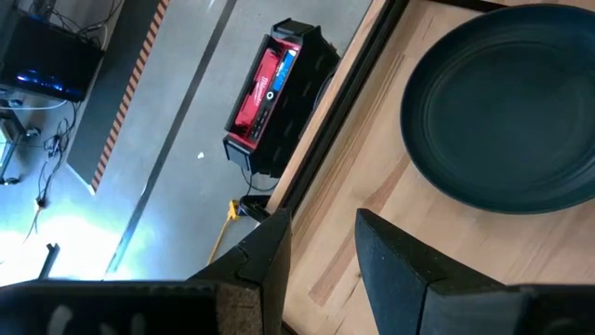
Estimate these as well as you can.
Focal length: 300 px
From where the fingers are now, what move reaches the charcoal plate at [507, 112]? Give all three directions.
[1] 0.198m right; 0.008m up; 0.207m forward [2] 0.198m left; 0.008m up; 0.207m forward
1
